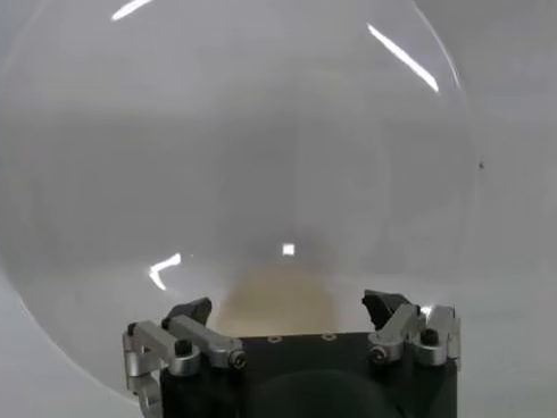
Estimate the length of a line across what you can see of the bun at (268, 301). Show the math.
Actual span ≈ 8.0 cm
Opposite edges: (223, 301), (335, 301)
Span in the image = 335 - 223 = 112 px
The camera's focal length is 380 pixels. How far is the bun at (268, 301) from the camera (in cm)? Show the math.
Distance from the camera = focal length · actual span / span in the image = 380 · 8.0 / 112 = 27.1 cm
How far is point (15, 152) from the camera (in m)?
0.22
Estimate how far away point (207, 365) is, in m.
0.15
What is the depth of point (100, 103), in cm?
23.2
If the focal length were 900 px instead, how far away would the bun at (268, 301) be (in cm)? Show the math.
Distance from the camera = focal length · actual span / span in the image = 900 · 8.0 / 112 = 64.3 cm
